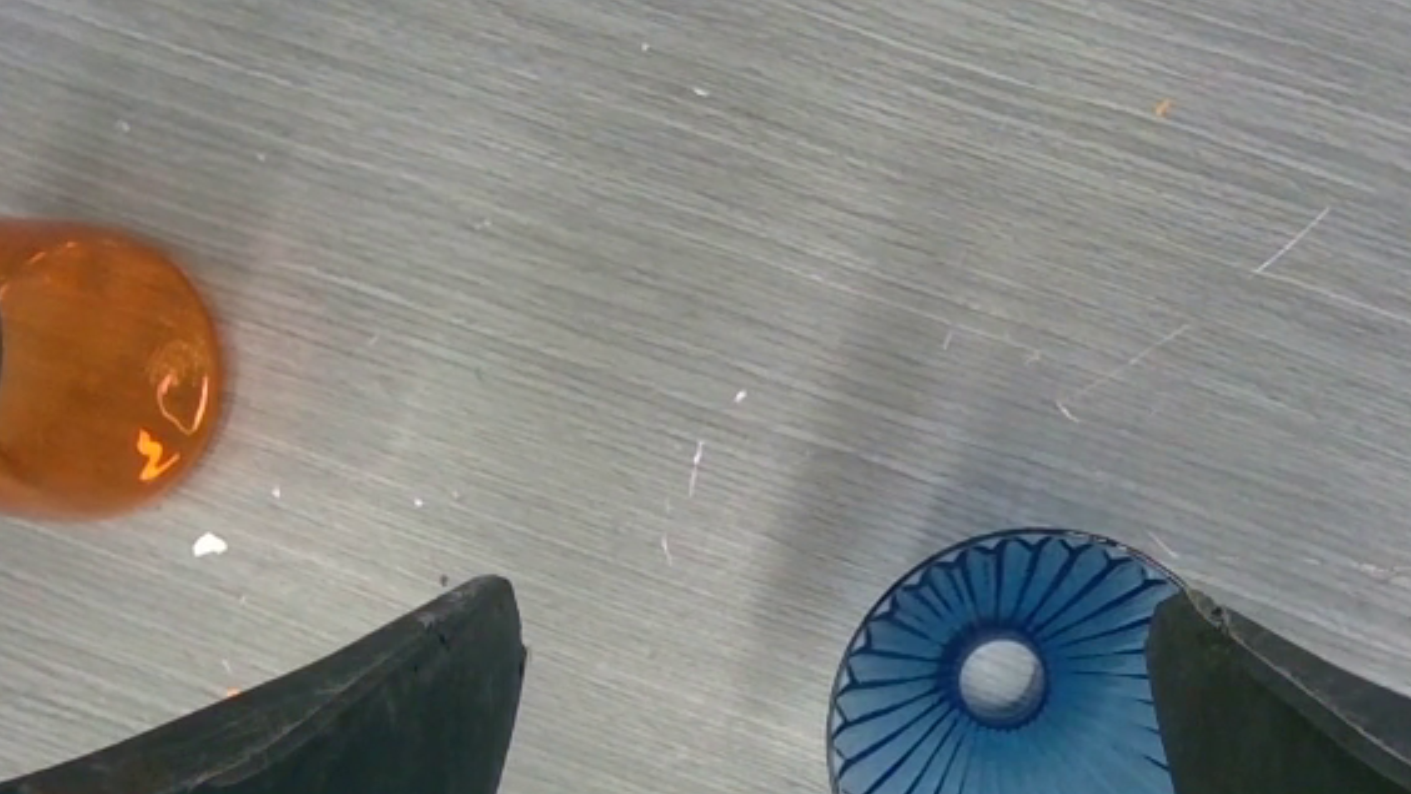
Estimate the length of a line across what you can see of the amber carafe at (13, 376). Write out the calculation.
Actual size ≈ 7.5 cm
Endpoints: (10, 512), (18, 220)
Apparent size = √((18 − 10)² + (512 − 220)²) = 292 px
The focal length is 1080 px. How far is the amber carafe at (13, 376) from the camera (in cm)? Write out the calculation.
Distance = focal length × actual size ÷ apparent size = 1080 × 7.5 ÷ 292 = 27.7 cm
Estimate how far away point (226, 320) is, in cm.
32.9
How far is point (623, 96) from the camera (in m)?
0.322
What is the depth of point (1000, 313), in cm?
31.7
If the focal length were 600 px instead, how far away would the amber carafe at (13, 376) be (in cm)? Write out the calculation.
Distance = focal length × actual size ÷ apparent size = 600 × 7.5 ÷ 292 = 15.4 cm
